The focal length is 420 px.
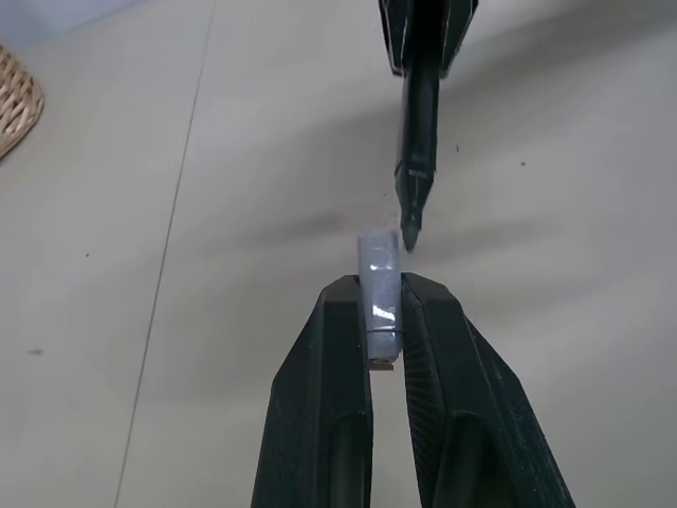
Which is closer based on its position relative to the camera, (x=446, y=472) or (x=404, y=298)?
(x=446, y=472)

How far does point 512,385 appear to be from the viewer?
0.214 feet

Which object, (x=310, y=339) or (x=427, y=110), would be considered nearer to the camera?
(x=310, y=339)

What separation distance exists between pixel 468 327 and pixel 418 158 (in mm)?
58

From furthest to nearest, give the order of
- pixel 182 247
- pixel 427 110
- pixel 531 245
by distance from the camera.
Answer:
pixel 182 247
pixel 531 245
pixel 427 110

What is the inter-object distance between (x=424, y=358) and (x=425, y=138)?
0.228ft

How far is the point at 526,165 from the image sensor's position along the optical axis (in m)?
0.228

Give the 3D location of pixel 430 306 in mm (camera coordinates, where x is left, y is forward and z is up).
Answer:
(-17, 78, -9)

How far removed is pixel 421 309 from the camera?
0.078 m

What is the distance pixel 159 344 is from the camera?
0.249 meters

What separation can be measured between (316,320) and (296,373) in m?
0.012

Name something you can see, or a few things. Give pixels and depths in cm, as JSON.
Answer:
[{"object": "tiny pale grey-white cylindrical cap", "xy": [378, 283], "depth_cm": 9.3}]

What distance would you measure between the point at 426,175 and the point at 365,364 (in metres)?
0.064

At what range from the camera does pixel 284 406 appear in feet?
0.209

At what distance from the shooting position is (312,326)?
0.250 feet

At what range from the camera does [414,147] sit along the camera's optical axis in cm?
11.6

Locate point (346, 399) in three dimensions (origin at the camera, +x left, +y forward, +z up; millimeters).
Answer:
(-1, 62, -21)

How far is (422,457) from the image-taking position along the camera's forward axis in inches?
2.77
